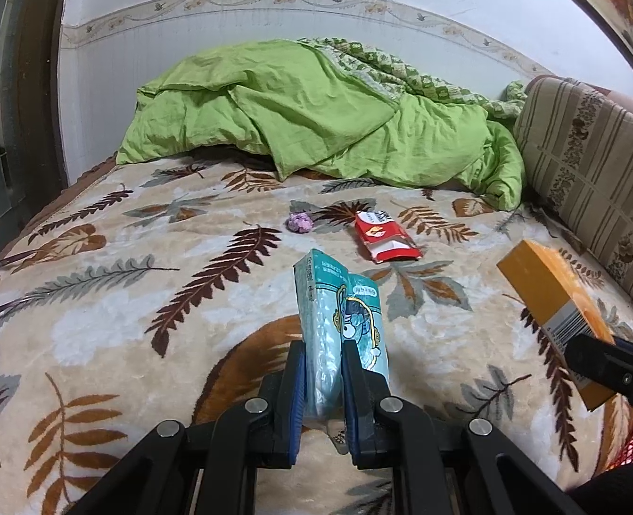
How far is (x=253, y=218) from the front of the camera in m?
0.415

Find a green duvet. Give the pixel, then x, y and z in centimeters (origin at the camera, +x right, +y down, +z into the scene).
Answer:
(316, 114), at (-0.2, -30.0, 55.7)

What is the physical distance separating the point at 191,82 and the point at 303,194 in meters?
0.402

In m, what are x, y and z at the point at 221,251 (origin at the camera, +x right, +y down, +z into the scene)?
(-0.115, -0.008, 0.338)

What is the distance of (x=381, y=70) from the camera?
73.2 centimetres

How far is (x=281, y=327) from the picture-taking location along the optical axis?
0.249 meters

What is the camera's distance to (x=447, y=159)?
63.2 cm

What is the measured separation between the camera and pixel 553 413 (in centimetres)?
17.0

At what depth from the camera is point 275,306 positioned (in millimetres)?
272

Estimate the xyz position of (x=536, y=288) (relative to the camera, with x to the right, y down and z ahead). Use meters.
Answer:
(0.117, 0.015, 0.121)

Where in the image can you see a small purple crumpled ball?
(300, 221)

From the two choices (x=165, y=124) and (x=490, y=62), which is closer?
(x=165, y=124)

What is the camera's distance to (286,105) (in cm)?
53.6

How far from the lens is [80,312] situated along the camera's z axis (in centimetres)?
21.8

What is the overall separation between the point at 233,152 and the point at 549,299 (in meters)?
0.681

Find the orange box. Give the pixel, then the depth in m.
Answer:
(551, 308), 0.110 m

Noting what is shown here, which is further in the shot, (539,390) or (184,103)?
(184,103)

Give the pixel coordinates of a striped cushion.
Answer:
(608,180)

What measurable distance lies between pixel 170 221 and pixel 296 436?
39.1 centimetres

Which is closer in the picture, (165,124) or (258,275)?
(258,275)

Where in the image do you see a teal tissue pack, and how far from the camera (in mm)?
[339, 308], 122 mm

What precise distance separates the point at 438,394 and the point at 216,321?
0.198 metres
